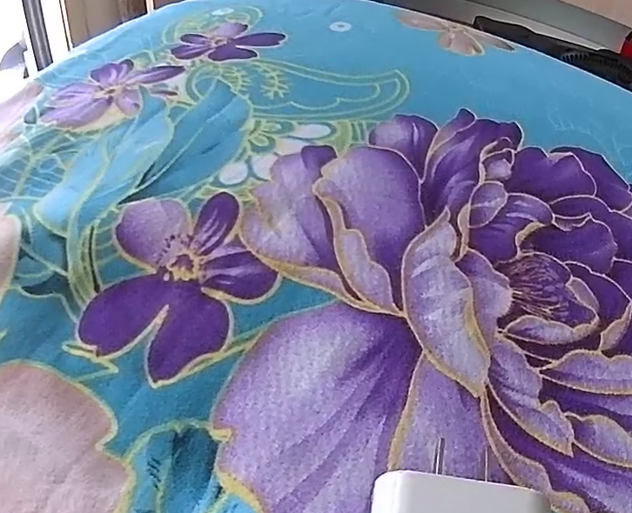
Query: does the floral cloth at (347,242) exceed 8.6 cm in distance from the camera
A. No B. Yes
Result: B.
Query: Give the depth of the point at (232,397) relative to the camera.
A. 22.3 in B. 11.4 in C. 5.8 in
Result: C.
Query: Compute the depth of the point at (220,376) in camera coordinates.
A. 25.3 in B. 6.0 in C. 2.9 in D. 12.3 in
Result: B.
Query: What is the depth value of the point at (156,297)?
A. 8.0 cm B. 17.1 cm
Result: B.
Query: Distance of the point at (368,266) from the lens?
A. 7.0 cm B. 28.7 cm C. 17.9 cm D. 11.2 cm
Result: C.
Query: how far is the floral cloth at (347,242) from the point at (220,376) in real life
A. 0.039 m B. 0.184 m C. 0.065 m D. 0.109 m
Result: C.
